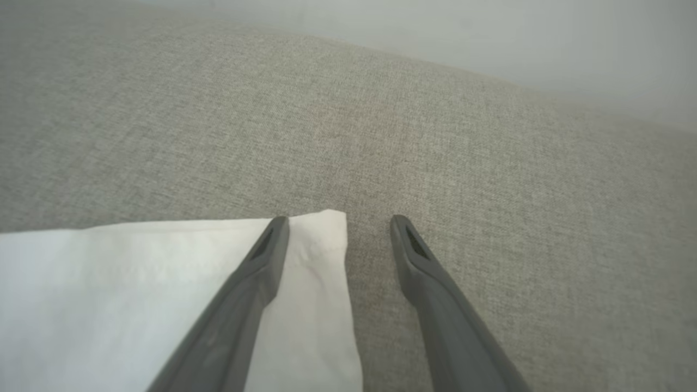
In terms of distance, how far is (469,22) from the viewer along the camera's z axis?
0.252m

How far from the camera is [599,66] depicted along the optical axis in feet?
0.820

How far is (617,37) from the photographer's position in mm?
225

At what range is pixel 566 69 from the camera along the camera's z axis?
0.262 meters

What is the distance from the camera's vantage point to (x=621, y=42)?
227 mm

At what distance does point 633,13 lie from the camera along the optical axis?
20.6 cm

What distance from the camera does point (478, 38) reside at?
261 mm
